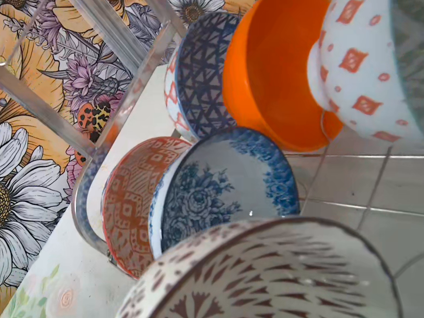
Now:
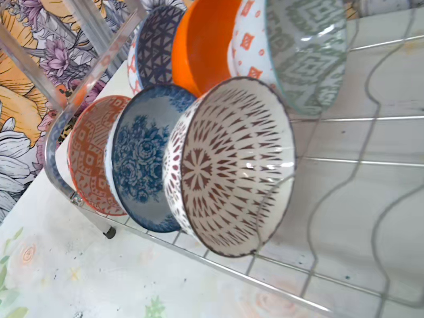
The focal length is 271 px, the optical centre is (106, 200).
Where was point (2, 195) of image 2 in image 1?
[36, 226]
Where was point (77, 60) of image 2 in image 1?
[102, 75]
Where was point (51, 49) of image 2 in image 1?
[74, 68]
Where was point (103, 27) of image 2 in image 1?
[126, 35]
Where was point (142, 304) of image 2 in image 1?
out of view
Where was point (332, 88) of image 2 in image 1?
out of view
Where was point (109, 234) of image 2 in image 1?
hidden
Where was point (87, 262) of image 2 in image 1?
out of view
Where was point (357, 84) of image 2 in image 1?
out of view
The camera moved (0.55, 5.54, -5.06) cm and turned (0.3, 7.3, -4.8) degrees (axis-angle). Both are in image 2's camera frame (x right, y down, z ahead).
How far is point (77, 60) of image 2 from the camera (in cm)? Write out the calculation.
Match in image 1: (102, 75)
Lens distortion: small, but non-square pixels can throw off triangulation
Depth by eye: about 68.1 cm
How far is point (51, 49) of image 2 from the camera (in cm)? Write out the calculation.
Match in image 1: (74, 68)
Lens distortion: small, but non-square pixels can throw off triangulation
Depth by eye: about 64.1 cm
